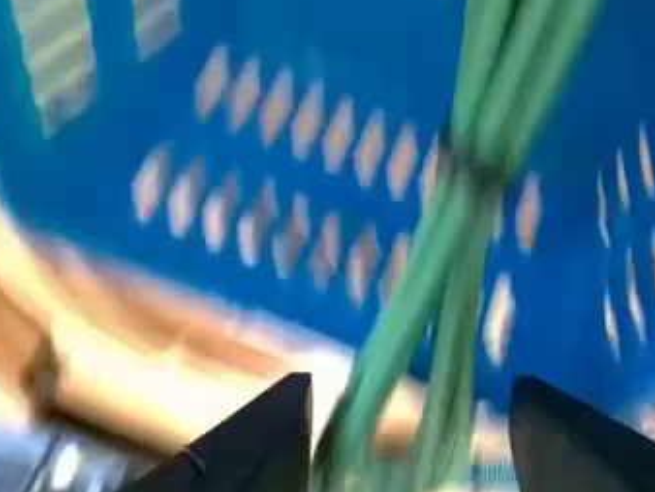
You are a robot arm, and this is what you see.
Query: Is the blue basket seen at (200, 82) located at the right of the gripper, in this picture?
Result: no
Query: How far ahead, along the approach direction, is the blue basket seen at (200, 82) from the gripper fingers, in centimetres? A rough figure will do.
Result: 3 centimetres
